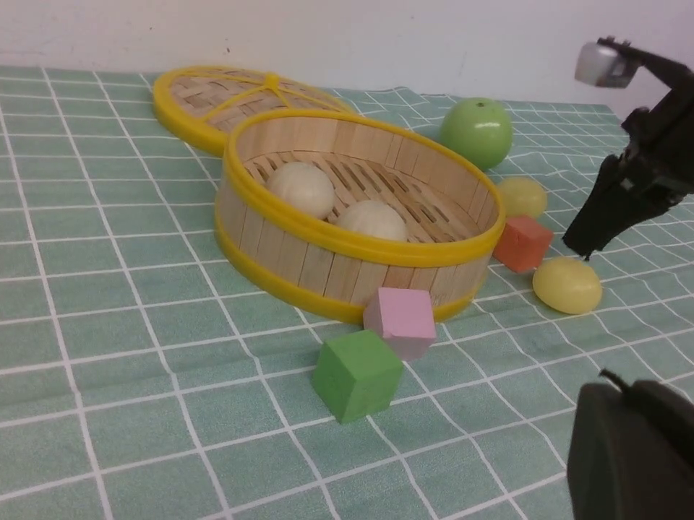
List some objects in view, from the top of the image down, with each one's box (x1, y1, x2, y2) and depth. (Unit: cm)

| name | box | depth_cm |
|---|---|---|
| round yellow wooden lid | [153, 66, 355, 156] | 62.7 |
| green ball | [438, 98, 513, 171] | 69.9 |
| pale yellow ball | [497, 177, 547, 219] | 63.5 |
| red cube | [493, 216, 554, 273] | 55.0 |
| pale yellow ball | [532, 257, 602, 315] | 50.3 |
| pink cube | [364, 287, 436, 361] | 40.0 |
| green cube | [312, 330, 403, 424] | 34.8 |

